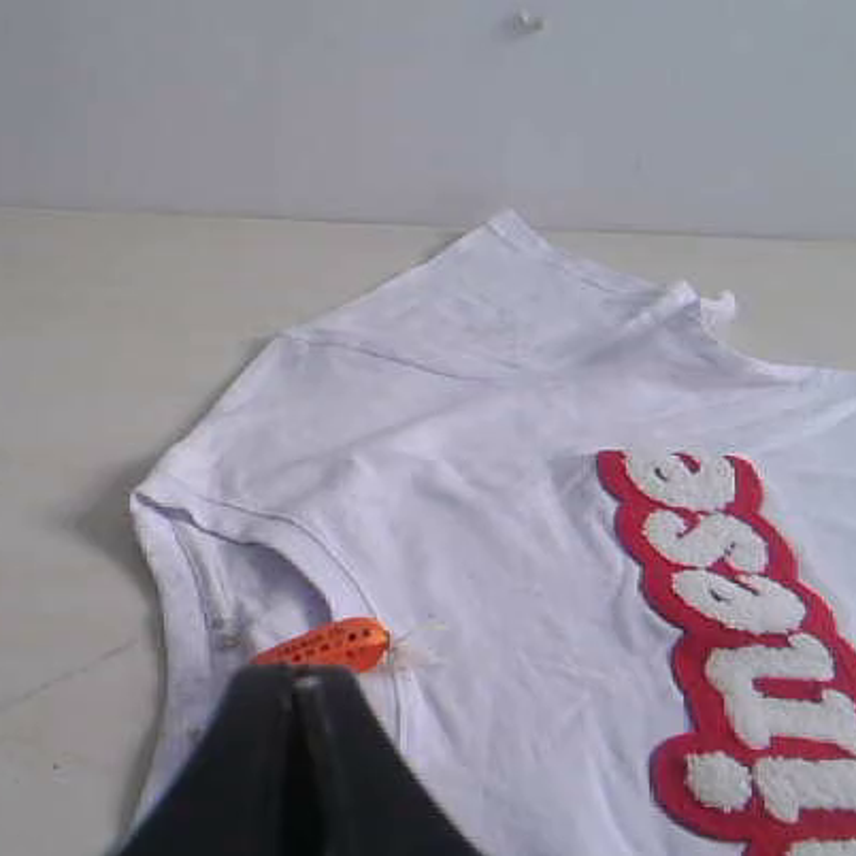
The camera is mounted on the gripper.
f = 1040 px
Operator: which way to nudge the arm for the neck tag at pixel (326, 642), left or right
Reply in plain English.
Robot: The side of the gripper that the neck tag at pixel (326, 642) is on is the right.
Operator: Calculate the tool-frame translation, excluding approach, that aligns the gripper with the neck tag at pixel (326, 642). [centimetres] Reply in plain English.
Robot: The sideways and vertical offset from the gripper's axis to the neck tag at pixel (326, 642) is 1cm right and 10cm down.
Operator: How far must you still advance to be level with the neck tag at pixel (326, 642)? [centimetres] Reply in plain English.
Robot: Along where the gripper points, the separation between its tips and the neck tag at pixel (326, 642) is 20cm.
